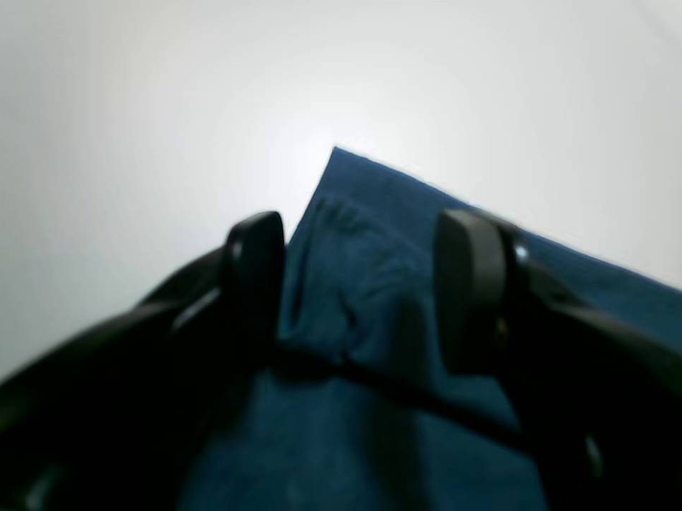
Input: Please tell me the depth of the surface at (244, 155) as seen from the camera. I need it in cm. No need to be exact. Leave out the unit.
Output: 17
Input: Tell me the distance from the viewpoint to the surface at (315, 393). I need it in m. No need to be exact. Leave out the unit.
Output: 0.13
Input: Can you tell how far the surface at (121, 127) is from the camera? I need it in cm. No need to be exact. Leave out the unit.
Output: 17
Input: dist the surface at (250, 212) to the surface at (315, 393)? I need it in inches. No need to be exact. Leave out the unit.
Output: 3
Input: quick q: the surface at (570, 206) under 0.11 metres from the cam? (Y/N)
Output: N
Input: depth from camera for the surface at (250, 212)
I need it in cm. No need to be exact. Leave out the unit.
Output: 16
